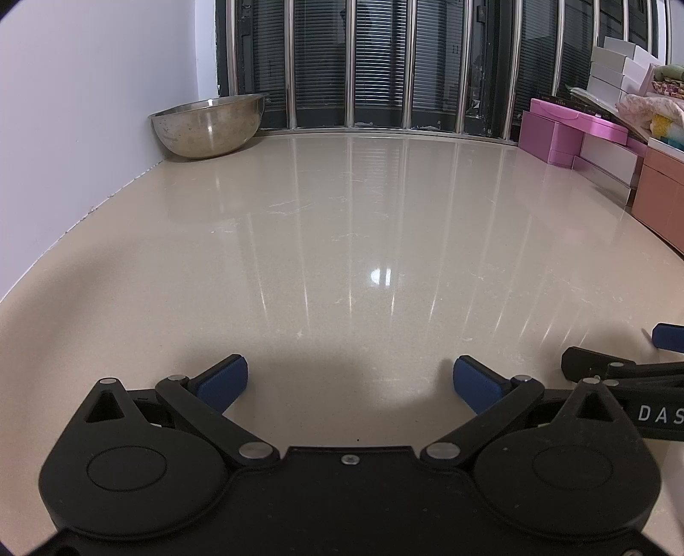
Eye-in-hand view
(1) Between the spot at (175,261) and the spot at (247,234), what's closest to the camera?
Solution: spot at (175,261)
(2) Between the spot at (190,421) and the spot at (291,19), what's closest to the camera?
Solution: spot at (190,421)
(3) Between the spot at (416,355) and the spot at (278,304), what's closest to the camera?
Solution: spot at (416,355)
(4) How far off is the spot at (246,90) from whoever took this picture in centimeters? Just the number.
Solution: 57
